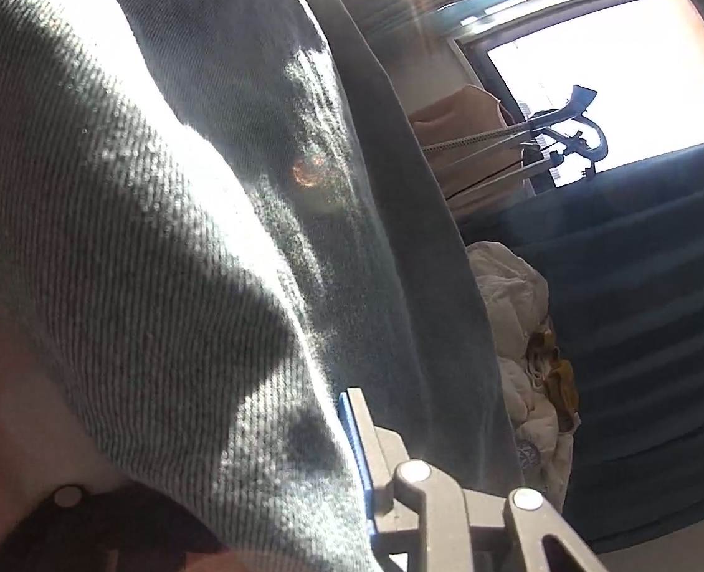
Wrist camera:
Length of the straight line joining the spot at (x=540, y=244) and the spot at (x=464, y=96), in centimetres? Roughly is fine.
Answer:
54 cm
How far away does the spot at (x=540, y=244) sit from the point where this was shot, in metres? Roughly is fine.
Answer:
1.17 m
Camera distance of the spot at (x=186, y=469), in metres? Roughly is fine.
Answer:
0.05 m
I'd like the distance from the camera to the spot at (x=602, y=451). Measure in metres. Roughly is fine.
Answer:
1.22 m
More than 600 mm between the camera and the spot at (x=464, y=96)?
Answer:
Yep
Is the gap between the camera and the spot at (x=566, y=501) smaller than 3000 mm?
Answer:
Yep
